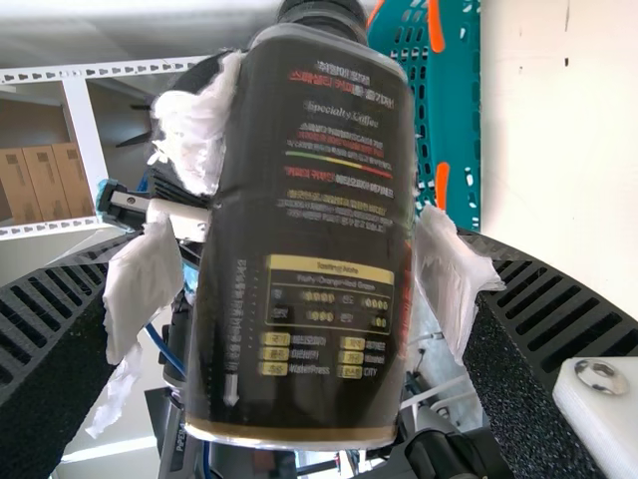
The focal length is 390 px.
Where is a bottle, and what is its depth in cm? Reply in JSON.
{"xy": [304, 240], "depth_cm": 8.7}
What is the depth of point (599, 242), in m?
0.337
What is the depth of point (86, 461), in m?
2.794
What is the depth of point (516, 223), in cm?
44.1
